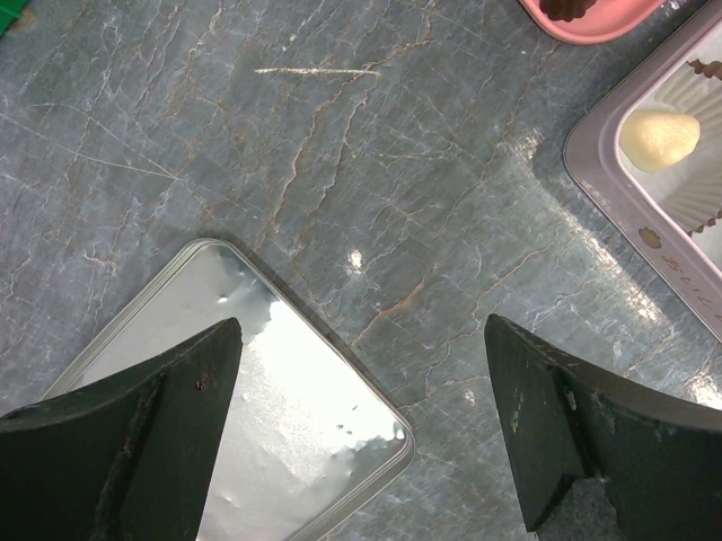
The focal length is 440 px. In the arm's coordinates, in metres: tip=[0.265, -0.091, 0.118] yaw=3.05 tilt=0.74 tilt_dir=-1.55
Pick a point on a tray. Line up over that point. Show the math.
Tray: at (314, 442)
Where the gripper would land: (384, 277)
Offset right in the picture ~ -0.043 m
Offset up in the picture ~ -0.106 m
Picture right, in the arm's axes = (cos(yaw), sin(yaw)) = (cos(3.05), sin(3.05)) = (-0.996, 0.091)
Picture up, in the arm's axes = (-sin(yaw), cos(yaw)) = (-0.091, -0.996)
Move = offset right * picture right + offset up * picture up = -0.043 * (-0.996, 0.091) + (-0.106) * (-0.091, -0.996) = (0.052, 0.102) m
New position = tip + move = (0.265, -0.091) + (0.052, 0.102) = (0.317, 0.011) m
Distance to move = sqrt(0.052**2 + 0.102**2) = 0.114 m
Lined up before moving (within 0.02 m)? 0.114 >= 0.02, so no
